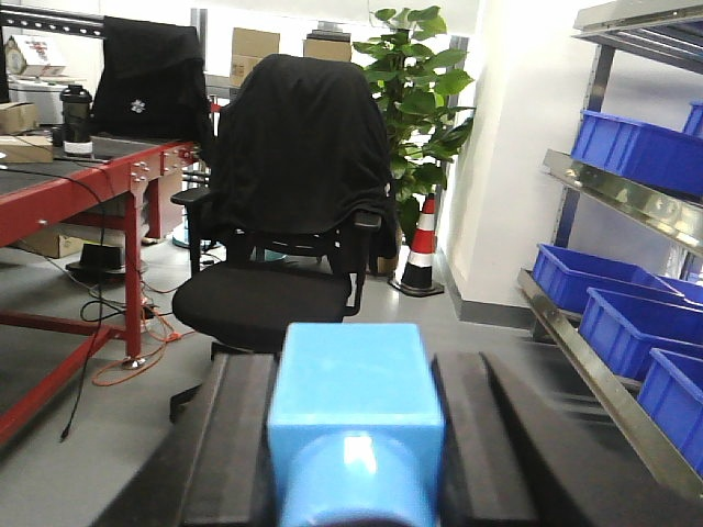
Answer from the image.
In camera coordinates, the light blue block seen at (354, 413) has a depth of 9 centimetres.
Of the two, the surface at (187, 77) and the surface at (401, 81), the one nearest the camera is the surface at (187, 77).
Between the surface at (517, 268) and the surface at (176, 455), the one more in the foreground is the surface at (176, 455).
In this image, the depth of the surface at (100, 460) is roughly 147 centimetres.
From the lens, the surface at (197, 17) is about 332 centimetres away.
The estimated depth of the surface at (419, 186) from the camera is 291 centimetres.
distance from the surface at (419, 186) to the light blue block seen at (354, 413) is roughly 287 centimetres
